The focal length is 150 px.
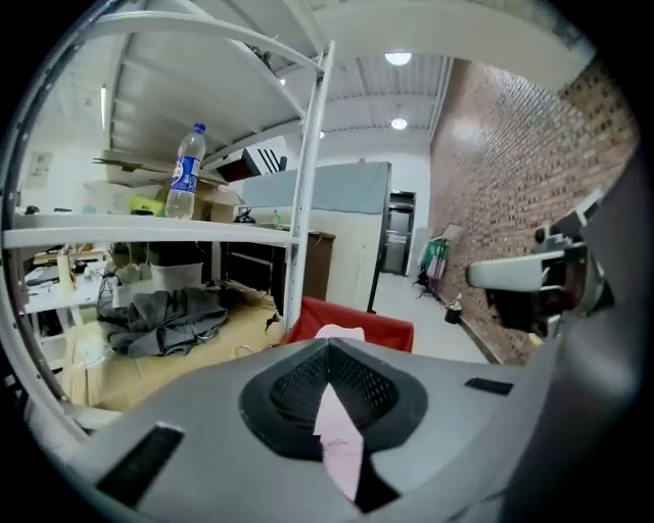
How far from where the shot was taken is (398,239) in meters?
5.479

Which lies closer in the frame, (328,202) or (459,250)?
(328,202)

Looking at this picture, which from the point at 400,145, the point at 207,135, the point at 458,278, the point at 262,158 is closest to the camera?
the point at 207,135

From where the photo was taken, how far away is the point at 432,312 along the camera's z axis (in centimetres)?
277.2

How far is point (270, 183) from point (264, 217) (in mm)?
578

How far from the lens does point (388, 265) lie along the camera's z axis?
5614 mm

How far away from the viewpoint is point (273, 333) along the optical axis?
50.7cm

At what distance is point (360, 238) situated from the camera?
154.8 centimetres

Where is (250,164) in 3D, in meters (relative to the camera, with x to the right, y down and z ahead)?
(-1.868, -2.310, 3.243)

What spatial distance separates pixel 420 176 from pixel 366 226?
5536 millimetres

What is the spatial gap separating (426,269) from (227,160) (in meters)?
5.884

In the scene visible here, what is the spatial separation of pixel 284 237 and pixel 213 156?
2.796ft

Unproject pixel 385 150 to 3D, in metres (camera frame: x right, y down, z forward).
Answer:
(2.331, -4.279, 5.171)

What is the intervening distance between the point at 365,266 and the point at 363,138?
20.777 feet

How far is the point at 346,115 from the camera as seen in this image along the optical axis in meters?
4.598

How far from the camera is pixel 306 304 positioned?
23.52 inches

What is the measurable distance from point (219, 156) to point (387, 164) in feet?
5.080

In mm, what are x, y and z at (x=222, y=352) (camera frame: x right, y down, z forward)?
(-279, 253, 329)

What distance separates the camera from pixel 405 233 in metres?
5.387

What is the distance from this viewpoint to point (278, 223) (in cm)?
147.1

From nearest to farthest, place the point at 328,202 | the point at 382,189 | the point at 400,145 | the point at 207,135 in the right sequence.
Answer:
the point at 207,135 → the point at 382,189 → the point at 328,202 → the point at 400,145

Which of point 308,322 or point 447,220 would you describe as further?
point 447,220

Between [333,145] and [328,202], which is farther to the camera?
[333,145]
